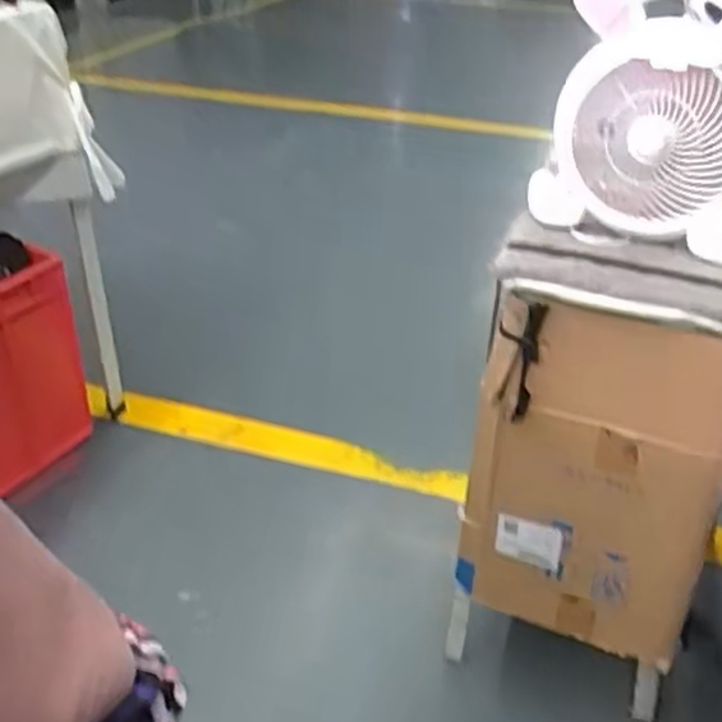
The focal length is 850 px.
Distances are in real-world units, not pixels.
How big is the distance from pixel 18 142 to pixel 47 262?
0.209 meters

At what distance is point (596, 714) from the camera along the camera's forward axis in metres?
1.176

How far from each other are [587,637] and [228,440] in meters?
0.847

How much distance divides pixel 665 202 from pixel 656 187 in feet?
0.068

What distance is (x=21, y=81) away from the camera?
4.399 feet

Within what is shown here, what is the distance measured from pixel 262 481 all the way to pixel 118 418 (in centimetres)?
31.6

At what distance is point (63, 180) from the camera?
1.421 metres

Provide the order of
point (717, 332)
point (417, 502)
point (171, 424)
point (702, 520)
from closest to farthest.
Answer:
point (717, 332)
point (702, 520)
point (417, 502)
point (171, 424)

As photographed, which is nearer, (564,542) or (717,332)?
(717,332)

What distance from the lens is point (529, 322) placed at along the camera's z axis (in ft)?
3.011

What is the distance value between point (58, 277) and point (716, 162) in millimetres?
1098

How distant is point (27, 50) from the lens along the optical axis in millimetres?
1315

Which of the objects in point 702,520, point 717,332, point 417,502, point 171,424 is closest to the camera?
point 717,332

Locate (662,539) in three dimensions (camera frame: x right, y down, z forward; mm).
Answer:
(344, 204, 953)

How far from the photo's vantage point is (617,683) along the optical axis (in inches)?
46.03

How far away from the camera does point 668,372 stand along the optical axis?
0.874 metres

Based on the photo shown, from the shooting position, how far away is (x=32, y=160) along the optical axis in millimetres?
1405

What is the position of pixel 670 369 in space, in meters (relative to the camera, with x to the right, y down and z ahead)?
(0.324, 0.010, 0.873)

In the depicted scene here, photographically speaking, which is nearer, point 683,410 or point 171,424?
point 683,410

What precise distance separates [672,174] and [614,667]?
69.0 centimetres

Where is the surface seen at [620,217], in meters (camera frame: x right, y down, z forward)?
(0.295, -0.163, 0.947)

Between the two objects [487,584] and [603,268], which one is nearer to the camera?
[603,268]

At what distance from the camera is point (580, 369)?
91.7cm
